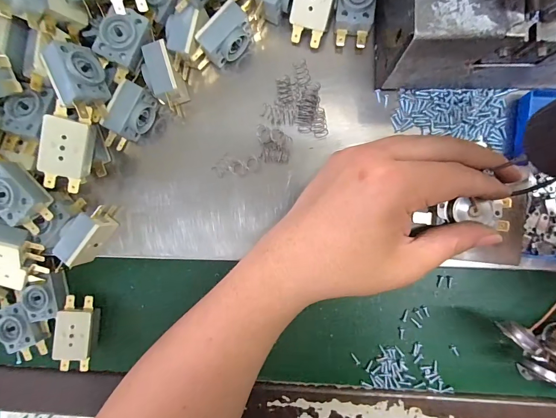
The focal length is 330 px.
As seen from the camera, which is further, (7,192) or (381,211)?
(7,192)

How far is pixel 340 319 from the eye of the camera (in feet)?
0.877

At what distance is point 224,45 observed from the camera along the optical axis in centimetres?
23.3

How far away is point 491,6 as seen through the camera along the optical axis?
163mm

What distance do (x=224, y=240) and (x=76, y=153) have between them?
0.114m

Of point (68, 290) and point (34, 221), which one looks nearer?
point (34, 221)

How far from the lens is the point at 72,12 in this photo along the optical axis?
0.754 ft

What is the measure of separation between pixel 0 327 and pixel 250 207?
22.3 cm

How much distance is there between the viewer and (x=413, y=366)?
10.33 inches

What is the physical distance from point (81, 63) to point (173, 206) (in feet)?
0.359

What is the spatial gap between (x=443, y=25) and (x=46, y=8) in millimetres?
239

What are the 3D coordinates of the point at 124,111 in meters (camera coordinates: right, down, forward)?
(-0.107, -0.068, 0.233)

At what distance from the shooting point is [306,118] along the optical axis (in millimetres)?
238

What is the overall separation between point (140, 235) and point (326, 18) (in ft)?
0.680

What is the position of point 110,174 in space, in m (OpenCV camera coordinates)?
(-0.132, -0.027, 0.264)

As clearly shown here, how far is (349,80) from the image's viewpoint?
256mm

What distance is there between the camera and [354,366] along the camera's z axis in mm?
266

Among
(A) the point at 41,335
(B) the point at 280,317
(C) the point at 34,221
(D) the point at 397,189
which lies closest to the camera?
(D) the point at 397,189

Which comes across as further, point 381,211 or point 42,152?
point 42,152

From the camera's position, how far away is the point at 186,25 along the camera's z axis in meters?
0.231

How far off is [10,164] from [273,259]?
189mm

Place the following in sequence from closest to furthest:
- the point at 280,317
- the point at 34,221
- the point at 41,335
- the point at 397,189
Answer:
the point at 397,189 < the point at 280,317 < the point at 34,221 < the point at 41,335

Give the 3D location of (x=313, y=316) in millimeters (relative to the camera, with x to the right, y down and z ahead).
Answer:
(29, 86, 267)
